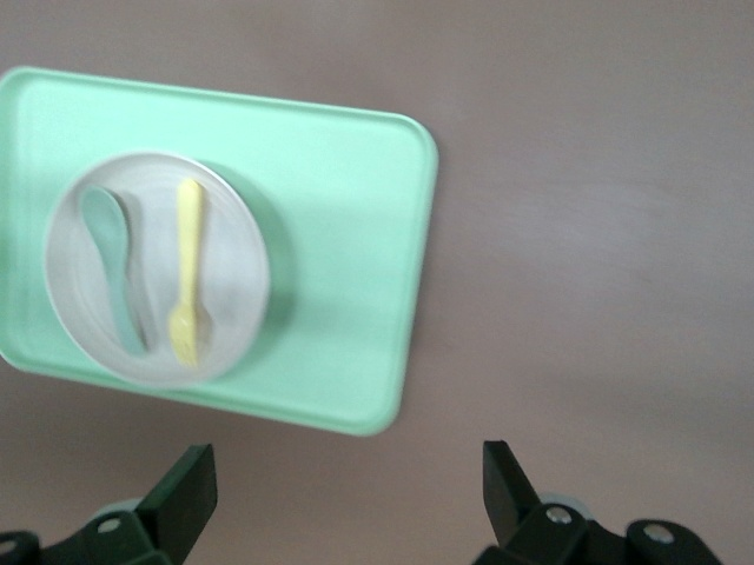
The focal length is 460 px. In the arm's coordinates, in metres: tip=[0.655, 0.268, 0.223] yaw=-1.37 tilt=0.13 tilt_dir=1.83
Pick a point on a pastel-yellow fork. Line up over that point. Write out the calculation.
Pastel-yellow fork: pixel (190, 203)
Spot straight below the gripper: (399, 323)
Gap right in the image ≈ -0.173 m
Gap up in the image ≈ 0.103 m
Image right, in the arm's axes = (cos(yaw), sin(yaw)) = (cos(-1.37), sin(-1.37)) = (0.199, -0.980)
Image up, in the arm's axes = (-sin(yaw), cos(yaw)) = (0.980, 0.199)
Move = gap right * image right + gap up * image up = -0.173 * (0.199, -0.980) + 0.103 * (0.980, 0.199) = (0.067, 0.190) m
New position = tip + move = (0.655, 0.268) + (0.067, 0.190) = (0.722, 0.458) m
Length of the move = sqrt(0.067^2 + 0.190^2) = 0.201 m
Already lined up (within 0.02 m)? 0.201 >= 0.02, so no
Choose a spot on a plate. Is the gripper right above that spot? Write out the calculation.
Plate: pixel (145, 179)
Spot straight below the gripper: (399, 323)
Gap right in the image ≈ -0.214 m
Gap up in the image ≈ 0.123 m
Image right, in the arm's axes = (cos(yaw), sin(yaw)) = (cos(-1.37), sin(-1.37)) = (0.199, -0.980)
Image up, in the arm's axes = (-sin(yaw), cos(yaw)) = (0.980, 0.199)
Move = gap right * image right + gap up * image up = -0.214 * (0.199, -0.980) + 0.123 * (0.980, 0.199) = (0.078, 0.234) m
New position = tip + move = (0.655, 0.268) + (0.078, 0.234) = (0.733, 0.502) m
Length of the move = sqrt(0.078^2 + 0.234^2) = 0.247 m
Lined up (within 0.02 m)? 0.247 >= 0.02, so no
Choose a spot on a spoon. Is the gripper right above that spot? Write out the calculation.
Spoon: pixel (100, 208)
Spot straight below the gripper: (399, 323)
Gap right in the image ≈ -0.250 m
Gap up in the image ≈ 0.099 m
Image right, in the arm's axes = (cos(yaw), sin(yaw)) = (cos(-1.37), sin(-1.37)) = (0.199, -0.980)
Image up, in the arm's axes = (-sin(yaw), cos(yaw)) = (0.980, 0.199)
Move = gap right * image right + gap up * image up = -0.250 * (0.199, -0.980) + 0.099 * (0.980, 0.199) = (0.047, 0.265) m
New position = tip + move = (0.655, 0.268) + (0.047, 0.265) = (0.702, 0.533) m
Length of the move = sqrt(0.047^2 + 0.265^2) = 0.269 m
Lined up (within 0.02 m)? 0.269 >= 0.02, so no
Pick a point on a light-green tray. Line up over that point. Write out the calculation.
Light-green tray: pixel (336, 181)
Spot straight below the gripper: (399, 323)
Gap right in the image ≈ -0.050 m
Gap up in the image ≈ 0.117 m
Image right, in the arm's axes = (cos(yaw), sin(yaw)) = (cos(-1.37), sin(-1.37)) = (0.199, -0.980)
Image up, in the arm's axes = (-sin(yaw), cos(yaw)) = (0.980, 0.199)
Move = gap right * image right + gap up * image up = -0.050 * (0.199, -0.980) + 0.117 * (0.980, 0.199) = (0.105, 0.072) m
New position = tip + move = (0.655, 0.268) + (0.105, 0.072) = (0.760, 0.340) m
Length of the move = sqrt(0.105^2 + 0.072^2) = 0.127 m
Already lined up (within 0.02 m)? 0.127 >= 0.02, so no
